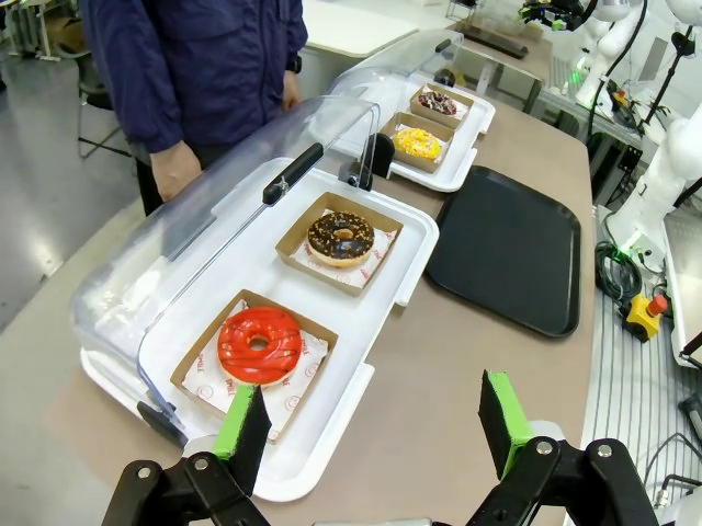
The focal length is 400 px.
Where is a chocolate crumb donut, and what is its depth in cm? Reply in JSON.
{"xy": [340, 238], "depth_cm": 54.3}
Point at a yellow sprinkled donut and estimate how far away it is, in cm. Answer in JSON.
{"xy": [415, 141], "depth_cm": 73.0}
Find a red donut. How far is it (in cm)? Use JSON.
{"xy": [269, 328], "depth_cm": 43.0}
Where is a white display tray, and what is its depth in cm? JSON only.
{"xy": [247, 263], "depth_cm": 52.4}
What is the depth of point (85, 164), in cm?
180.4
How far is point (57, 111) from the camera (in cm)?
216.4
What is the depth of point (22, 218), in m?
1.518
